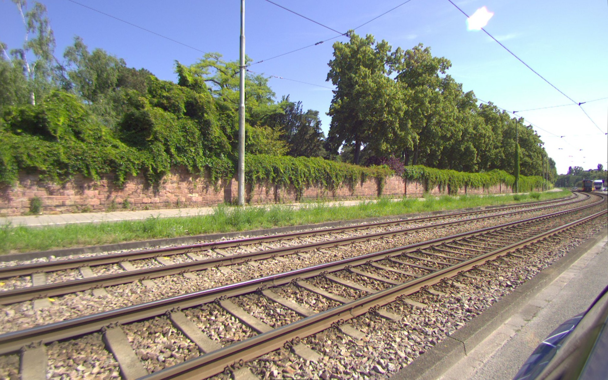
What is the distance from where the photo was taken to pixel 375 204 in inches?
602

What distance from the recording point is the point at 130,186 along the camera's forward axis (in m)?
12.7

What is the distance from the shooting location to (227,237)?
27.6 ft

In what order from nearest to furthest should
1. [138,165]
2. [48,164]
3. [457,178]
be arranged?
1. [48,164]
2. [138,165]
3. [457,178]

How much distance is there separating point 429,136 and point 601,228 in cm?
2625

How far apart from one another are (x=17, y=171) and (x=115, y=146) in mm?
3078

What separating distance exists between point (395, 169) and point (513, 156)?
46.2 m

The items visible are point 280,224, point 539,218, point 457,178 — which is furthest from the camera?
point 457,178

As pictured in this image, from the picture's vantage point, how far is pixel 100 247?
6589 millimetres

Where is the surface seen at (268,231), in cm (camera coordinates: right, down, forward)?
(-93, 130, 932)

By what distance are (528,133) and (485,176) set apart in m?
37.0

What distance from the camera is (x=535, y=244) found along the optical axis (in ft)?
26.7

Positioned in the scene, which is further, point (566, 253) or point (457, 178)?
point (457, 178)

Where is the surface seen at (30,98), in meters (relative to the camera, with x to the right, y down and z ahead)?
(-9.47, -2.96, 11.05)

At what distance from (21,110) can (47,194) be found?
2.84 meters

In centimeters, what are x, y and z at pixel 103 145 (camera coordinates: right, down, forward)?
(-755, -151, 1205)

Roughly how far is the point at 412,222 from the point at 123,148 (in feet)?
38.8

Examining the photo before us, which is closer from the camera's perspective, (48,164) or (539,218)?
(48,164)

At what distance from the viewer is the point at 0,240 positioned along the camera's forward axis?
19.9 ft

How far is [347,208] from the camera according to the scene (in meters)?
13.4

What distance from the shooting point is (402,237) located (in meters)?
9.04

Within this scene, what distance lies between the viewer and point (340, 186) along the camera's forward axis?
2187 centimetres

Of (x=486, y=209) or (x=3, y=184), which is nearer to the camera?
(x=3, y=184)
